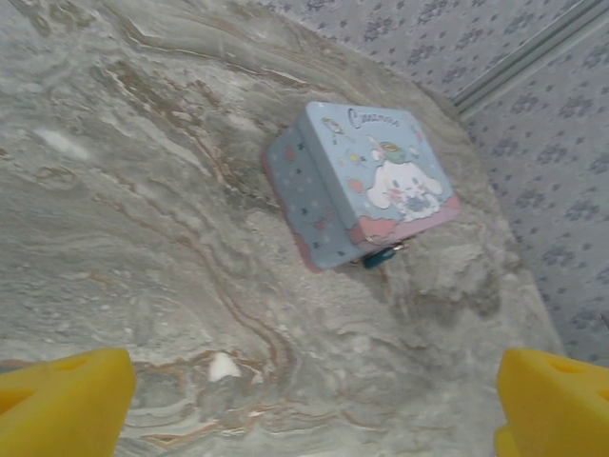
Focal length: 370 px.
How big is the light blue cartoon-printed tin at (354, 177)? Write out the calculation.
True size ~ 15.4 cm
Edge pixels: (317, 103), (392, 253)
Size in the image = sqrt((392 - 317)**2 + (253 - 103)**2) = 168 px
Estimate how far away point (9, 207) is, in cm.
20.8
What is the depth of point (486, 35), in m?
0.65
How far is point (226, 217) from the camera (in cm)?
29.8
